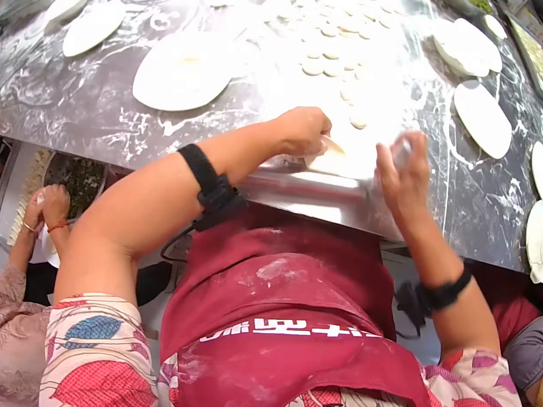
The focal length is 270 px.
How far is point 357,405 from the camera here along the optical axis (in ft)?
0.54

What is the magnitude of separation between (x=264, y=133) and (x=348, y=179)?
0.17 metres

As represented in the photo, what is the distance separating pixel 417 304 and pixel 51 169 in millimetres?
976

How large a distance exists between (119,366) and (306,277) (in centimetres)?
27.9

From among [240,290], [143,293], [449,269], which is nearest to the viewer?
[449,269]

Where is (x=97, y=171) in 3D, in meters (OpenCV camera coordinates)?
(-0.515, -0.098, 0.666)

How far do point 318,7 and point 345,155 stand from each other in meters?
0.36

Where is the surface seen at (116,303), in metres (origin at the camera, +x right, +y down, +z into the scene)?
(-0.116, 0.073, 0.163)

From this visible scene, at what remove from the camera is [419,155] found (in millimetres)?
277

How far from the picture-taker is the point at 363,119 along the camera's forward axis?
416 millimetres

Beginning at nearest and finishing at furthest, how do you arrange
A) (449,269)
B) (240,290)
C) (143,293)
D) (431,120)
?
(449,269)
(240,290)
(431,120)
(143,293)

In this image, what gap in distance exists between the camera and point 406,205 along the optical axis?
0.30 metres

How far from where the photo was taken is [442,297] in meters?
0.28

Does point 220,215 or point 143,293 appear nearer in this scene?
point 220,215

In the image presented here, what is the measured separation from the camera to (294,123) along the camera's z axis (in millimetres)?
297

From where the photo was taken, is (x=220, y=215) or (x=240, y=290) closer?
(x=220, y=215)

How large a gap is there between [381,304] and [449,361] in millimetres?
163

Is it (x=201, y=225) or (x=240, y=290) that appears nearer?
(x=201, y=225)

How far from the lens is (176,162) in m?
0.23

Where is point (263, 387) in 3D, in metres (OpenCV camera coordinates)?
(-0.007, 0.148, 0.177)

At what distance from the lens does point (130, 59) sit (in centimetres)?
41.5

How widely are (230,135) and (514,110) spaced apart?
0.75 meters

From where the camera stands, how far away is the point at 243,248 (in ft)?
1.39
